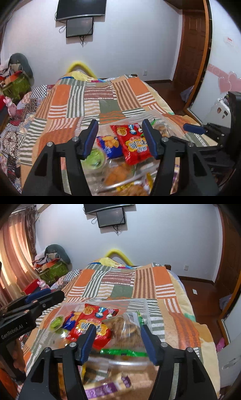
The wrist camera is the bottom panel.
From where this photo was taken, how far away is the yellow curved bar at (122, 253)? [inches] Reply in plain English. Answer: In this image, the depth of the yellow curved bar at (122, 253) is roughly 52.3 inches.
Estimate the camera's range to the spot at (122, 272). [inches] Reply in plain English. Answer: The distance between the lens and the spot at (122, 272) is 25.3 inches.
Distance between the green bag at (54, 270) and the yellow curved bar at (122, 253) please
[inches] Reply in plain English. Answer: A straight line from the green bag at (54, 270) to the yellow curved bar at (122, 253) would be 46.6 inches long.
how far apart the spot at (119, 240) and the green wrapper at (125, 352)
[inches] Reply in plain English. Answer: A straight line from the spot at (119, 240) to the green wrapper at (125, 352) would be 58.6 inches long.
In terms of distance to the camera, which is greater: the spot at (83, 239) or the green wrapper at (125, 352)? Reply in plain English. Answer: For the spot at (83, 239) versus the green wrapper at (125, 352), the deeper object is the spot at (83, 239).
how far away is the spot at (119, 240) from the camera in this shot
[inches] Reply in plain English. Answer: From where the picture was taken, the spot at (119, 240) is about 46.9 inches away.
